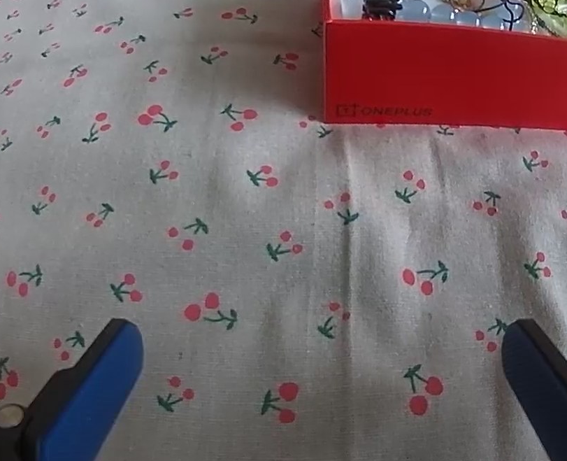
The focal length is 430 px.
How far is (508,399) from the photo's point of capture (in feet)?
0.40

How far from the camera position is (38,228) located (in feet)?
0.52

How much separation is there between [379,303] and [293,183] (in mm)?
54

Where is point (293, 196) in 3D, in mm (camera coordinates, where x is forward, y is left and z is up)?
(158, -4, 13)

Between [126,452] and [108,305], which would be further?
[108,305]

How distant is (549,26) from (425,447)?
180 mm

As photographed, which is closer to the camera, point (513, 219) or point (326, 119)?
point (513, 219)

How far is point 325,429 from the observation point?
0.404 ft

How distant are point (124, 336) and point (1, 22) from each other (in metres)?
0.28

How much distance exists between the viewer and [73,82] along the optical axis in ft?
0.63

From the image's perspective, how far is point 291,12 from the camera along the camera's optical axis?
0.20 metres

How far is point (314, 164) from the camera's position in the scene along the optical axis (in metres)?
0.16

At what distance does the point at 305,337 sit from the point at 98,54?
0.577ft

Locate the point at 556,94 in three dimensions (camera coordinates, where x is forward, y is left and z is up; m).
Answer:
(0.147, -0.113, 0.056)

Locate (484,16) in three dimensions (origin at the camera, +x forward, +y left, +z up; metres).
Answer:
(0.145, -0.081, 0.086)

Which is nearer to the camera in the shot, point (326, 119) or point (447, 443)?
point (447, 443)

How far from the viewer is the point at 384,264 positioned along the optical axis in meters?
0.15

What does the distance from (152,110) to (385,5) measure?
106 millimetres

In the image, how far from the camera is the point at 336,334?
5.46 inches

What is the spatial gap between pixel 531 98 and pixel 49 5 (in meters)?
0.29

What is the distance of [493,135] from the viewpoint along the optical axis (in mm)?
166

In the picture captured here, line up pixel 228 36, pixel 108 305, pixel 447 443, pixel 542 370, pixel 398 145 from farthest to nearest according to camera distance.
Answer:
pixel 228 36 → pixel 398 145 → pixel 108 305 → pixel 447 443 → pixel 542 370

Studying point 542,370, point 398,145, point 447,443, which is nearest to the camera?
point 542,370
